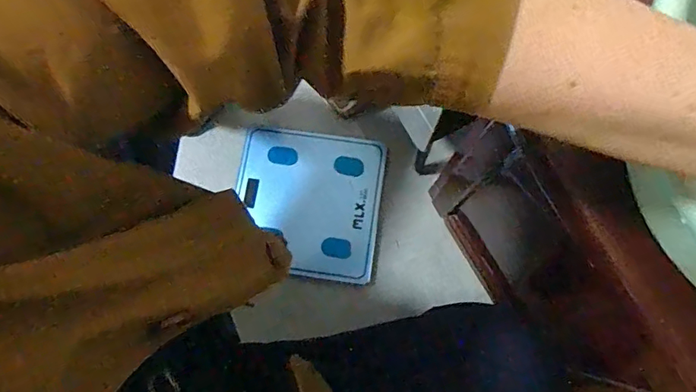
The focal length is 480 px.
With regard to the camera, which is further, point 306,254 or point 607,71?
point 306,254

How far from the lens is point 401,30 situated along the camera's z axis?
19.9 centimetres

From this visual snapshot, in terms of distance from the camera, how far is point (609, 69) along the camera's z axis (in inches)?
7.39

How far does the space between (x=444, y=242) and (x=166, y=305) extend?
748 millimetres

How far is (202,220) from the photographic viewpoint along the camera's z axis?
225mm

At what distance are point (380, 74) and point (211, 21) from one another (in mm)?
76

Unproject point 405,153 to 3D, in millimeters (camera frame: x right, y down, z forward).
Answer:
(111, -83, 919)

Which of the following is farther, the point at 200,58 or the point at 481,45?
the point at 481,45

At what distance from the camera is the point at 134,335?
0.18 metres

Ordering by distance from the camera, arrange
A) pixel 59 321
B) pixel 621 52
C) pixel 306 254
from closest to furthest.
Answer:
pixel 59 321 < pixel 621 52 < pixel 306 254

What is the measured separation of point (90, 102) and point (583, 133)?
0.20m

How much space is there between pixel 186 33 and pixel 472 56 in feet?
0.37

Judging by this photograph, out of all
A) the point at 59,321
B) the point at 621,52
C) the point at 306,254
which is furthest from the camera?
the point at 306,254

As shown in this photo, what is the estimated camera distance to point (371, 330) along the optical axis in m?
0.49

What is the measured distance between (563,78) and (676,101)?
4.2 cm

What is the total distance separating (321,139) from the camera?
0.92m

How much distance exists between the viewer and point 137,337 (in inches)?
7.09

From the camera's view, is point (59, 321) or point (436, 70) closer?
point (59, 321)

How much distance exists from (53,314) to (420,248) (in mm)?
782

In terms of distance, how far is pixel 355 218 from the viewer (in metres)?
0.90

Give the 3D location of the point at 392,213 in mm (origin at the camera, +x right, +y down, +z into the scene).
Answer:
(85, 33, 913)

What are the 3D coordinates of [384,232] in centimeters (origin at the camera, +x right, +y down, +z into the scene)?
(6.9, 7.0, 90.8)

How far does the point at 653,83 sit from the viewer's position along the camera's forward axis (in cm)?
18.4
